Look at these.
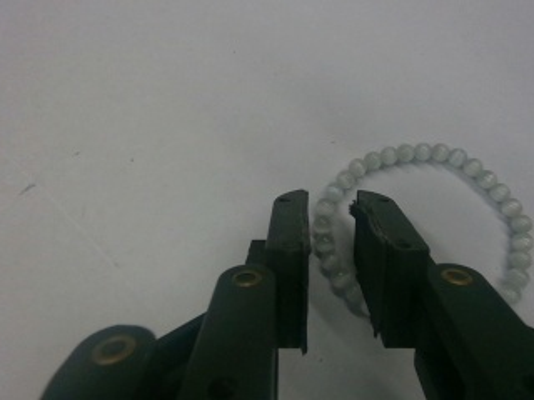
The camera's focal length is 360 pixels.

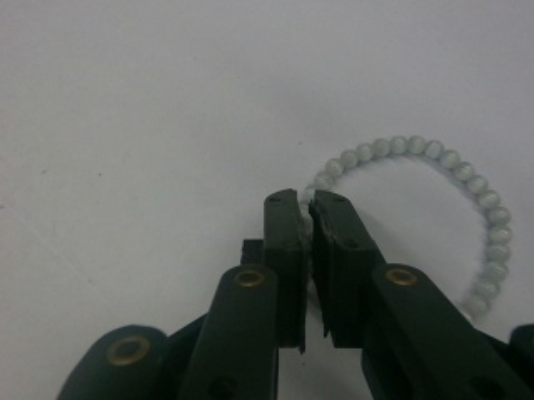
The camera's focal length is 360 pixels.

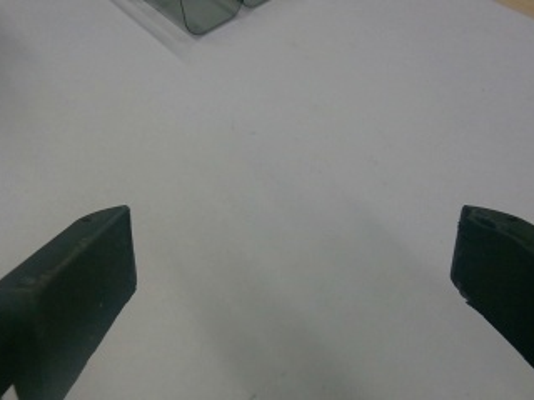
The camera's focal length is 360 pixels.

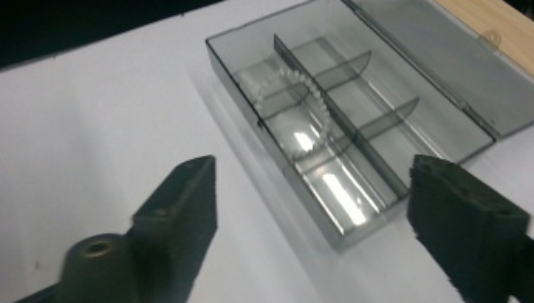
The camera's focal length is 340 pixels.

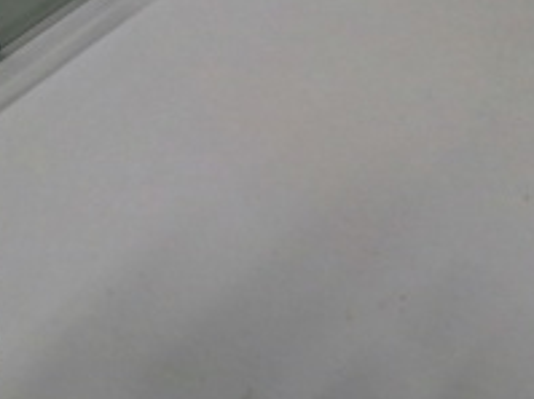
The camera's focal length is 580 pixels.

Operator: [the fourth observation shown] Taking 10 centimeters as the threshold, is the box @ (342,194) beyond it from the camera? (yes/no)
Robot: yes
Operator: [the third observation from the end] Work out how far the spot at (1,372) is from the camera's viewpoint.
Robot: 6.0 centimeters
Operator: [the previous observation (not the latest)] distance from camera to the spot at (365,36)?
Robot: 27.9 centimeters
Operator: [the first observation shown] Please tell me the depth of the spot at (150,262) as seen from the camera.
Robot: 11.5 centimeters
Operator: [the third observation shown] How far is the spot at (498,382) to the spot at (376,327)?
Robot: 6.0 centimeters
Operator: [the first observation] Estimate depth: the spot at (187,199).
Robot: 12.1 centimeters
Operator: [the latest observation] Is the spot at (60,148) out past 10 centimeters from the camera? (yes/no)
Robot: yes
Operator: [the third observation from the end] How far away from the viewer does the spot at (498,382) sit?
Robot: 17.5 centimeters
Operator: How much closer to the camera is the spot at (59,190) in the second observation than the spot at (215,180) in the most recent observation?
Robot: 6.8 centimeters
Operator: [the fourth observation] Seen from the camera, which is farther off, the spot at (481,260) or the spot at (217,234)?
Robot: the spot at (217,234)
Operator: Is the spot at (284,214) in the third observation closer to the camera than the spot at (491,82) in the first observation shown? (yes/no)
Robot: no
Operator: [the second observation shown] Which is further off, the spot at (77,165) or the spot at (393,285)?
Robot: the spot at (77,165)
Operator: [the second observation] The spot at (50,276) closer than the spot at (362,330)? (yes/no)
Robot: no
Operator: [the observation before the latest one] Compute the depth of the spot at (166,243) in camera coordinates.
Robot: 6.7 centimeters
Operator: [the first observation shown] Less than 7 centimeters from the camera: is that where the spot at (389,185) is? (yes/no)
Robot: no
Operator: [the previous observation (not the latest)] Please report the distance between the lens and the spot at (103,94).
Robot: 29.6 centimeters
